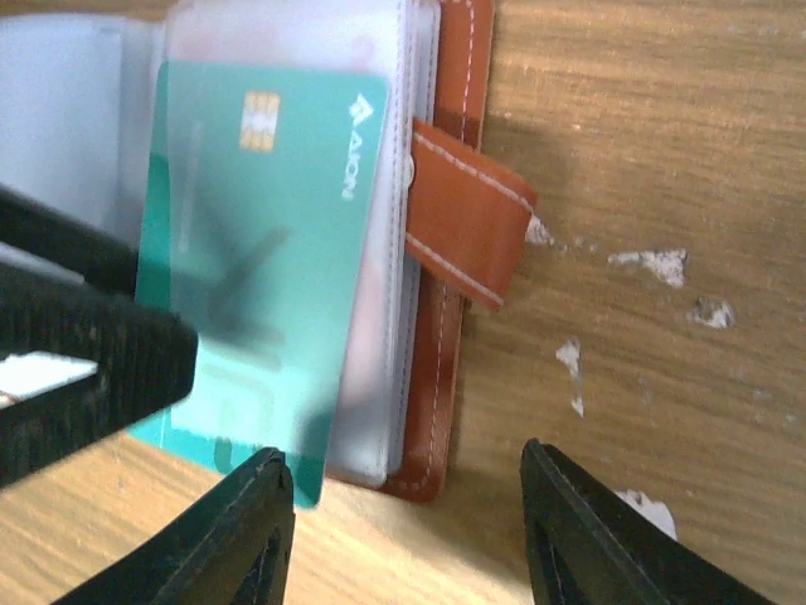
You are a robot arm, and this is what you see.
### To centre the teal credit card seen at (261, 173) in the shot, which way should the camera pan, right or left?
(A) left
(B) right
A

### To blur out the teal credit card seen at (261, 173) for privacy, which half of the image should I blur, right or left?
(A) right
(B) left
B

